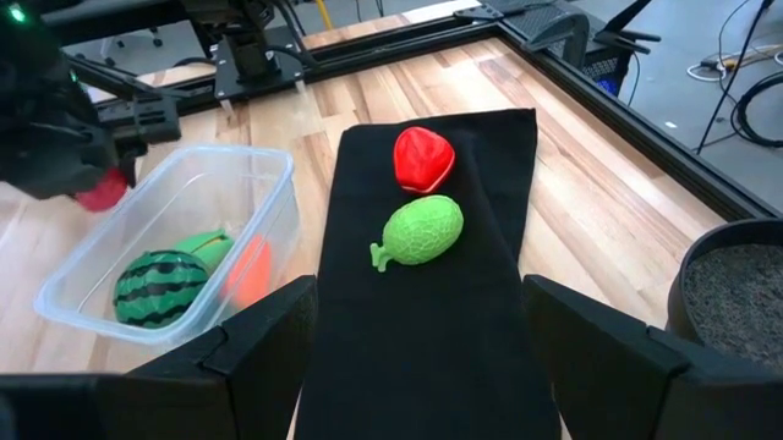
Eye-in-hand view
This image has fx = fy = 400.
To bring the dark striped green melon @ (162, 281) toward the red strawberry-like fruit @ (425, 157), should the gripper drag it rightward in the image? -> yes
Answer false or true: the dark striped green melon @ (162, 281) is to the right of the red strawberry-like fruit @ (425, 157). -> false
